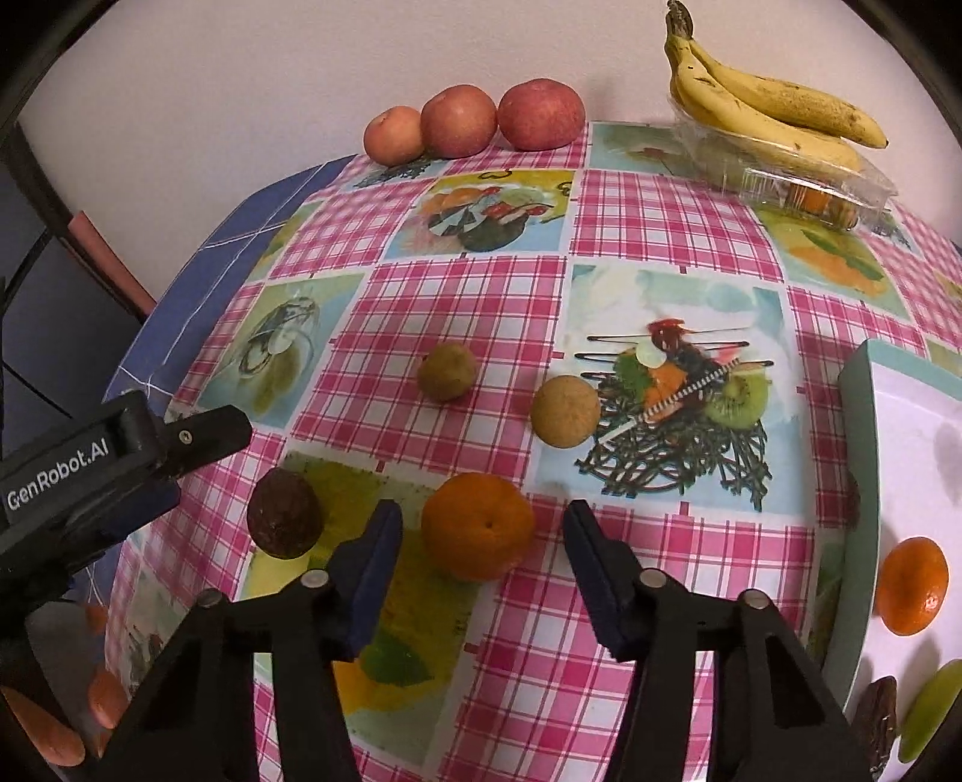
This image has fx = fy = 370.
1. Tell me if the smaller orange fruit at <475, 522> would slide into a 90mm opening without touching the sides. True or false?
True
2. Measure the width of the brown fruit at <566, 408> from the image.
Approximately 25mm
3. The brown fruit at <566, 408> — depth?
Approximately 123mm
